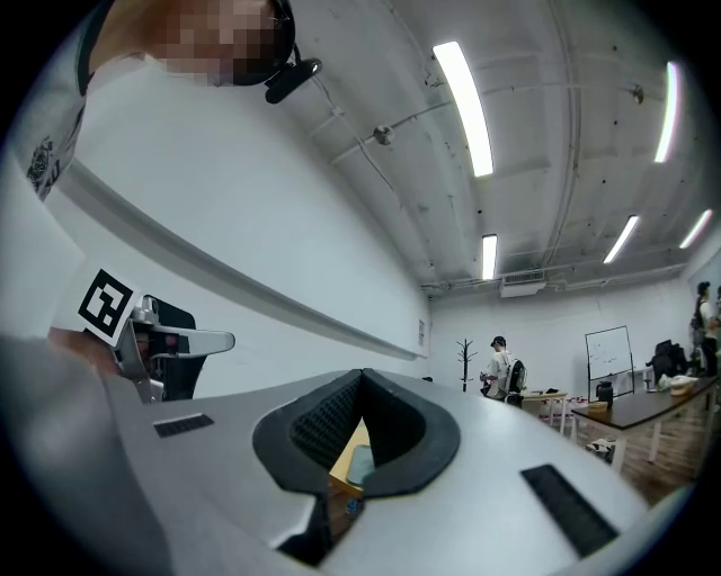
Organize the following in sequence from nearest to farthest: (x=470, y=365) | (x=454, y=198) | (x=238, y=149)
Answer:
(x=238, y=149) → (x=454, y=198) → (x=470, y=365)

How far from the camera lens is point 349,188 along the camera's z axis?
2.017 m

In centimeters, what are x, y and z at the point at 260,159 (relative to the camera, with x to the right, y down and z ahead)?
(-79.4, -101.1, 104.6)

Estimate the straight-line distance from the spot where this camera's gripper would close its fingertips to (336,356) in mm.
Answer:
1718

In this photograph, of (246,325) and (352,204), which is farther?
(352,204)

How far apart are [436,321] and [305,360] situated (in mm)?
3767

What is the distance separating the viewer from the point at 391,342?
236.6 centimetres

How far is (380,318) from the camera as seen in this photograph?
2.185 m

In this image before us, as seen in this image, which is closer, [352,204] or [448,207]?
[352,204]

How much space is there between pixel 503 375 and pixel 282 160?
140.18 inches

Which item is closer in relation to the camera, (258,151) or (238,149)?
(238,149)

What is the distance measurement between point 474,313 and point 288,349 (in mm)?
4178

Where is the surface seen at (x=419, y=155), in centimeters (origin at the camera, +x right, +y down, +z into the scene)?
(71.1, -159.3, 171.2)

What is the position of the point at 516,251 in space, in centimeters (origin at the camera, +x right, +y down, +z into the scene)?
(318.0, -72.2, 273.8)

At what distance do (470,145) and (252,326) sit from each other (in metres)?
2.306

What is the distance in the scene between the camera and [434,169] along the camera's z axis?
5.977ft

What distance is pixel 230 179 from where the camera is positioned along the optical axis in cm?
86.9

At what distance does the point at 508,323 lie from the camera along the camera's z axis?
3148 millimetres

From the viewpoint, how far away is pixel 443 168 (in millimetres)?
1781

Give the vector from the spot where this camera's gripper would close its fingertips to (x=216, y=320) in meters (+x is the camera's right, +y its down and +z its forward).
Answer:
(-0.897, 0.157, 0.765)

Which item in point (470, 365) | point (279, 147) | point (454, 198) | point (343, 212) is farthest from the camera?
point (470, 365)

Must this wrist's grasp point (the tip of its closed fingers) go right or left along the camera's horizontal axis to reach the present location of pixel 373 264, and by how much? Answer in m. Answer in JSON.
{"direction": "right", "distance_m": 0.170}

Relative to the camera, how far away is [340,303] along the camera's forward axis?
1619 mm

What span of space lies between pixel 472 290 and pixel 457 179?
10.261 ft

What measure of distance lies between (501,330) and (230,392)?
4.711 meters

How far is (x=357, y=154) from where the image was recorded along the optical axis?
1706mm

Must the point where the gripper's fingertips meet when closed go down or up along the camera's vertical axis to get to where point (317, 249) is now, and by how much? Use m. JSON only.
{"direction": "up", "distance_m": 0.385}
